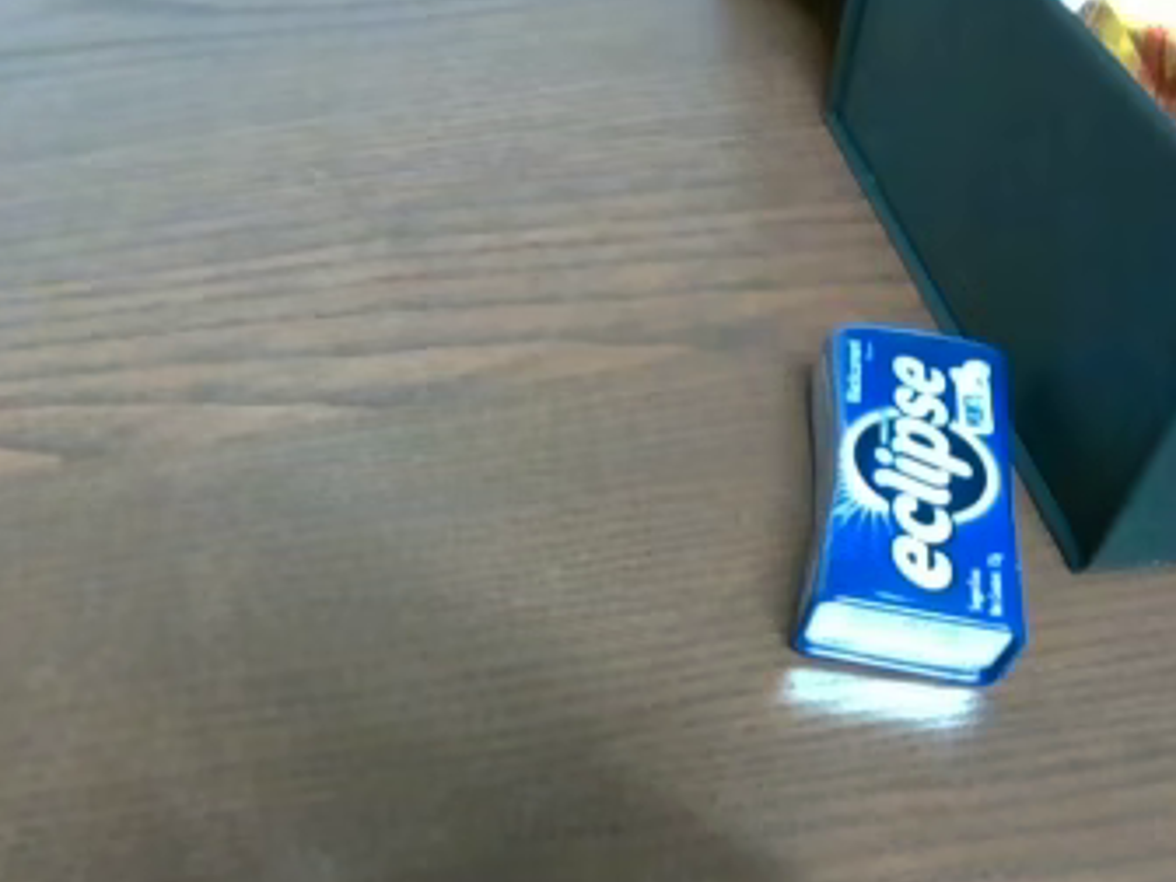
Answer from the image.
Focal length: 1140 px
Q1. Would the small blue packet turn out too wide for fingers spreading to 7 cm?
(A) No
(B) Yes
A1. (A)

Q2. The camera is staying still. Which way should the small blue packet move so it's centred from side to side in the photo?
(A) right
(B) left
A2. (B)

